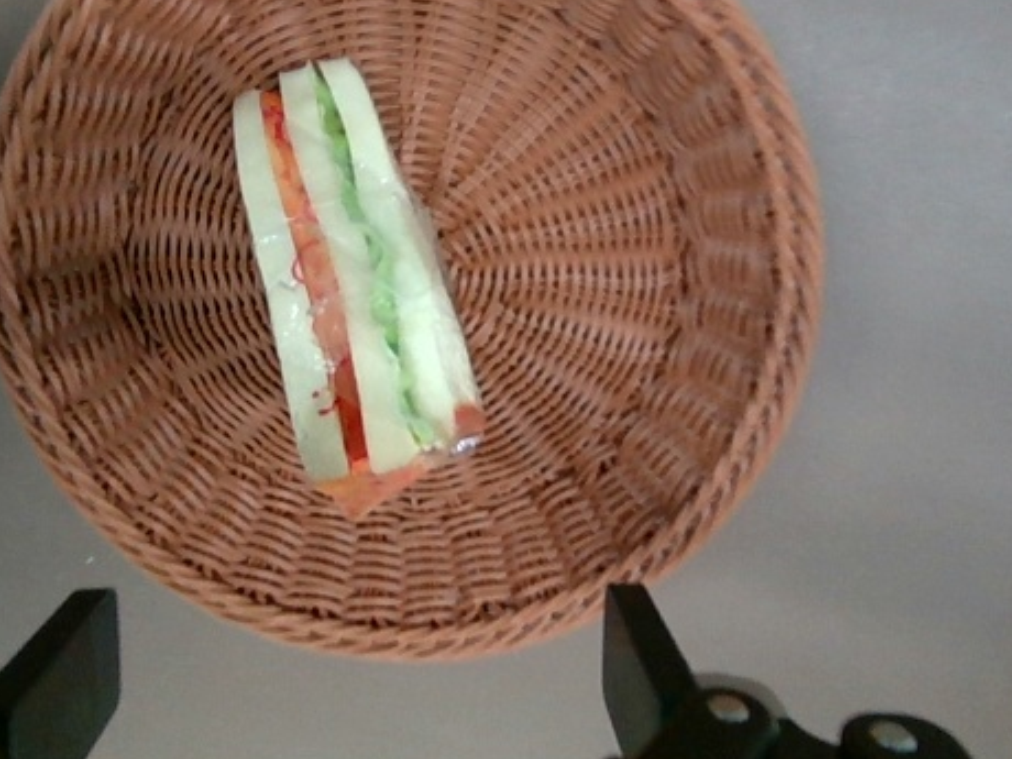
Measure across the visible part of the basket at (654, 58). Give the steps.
Real span ≈ 29.0 cm
Edges: (38, 451), (757, 38)
Apparent span = sqrt((757 - 38)^2 + (451 - 38)^2) = 829 px
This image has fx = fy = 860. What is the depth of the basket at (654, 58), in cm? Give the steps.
Distance = focal length * real span / apparent span = 860 * 29.0 / 829 = 30.1 cm
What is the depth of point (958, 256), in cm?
34.6
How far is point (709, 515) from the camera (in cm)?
31.0
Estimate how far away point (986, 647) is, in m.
0.39
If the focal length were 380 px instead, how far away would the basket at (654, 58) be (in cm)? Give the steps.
Distance = focal length * real span / apparent span = 380 * 29.0 / 829 = 13.3 cm
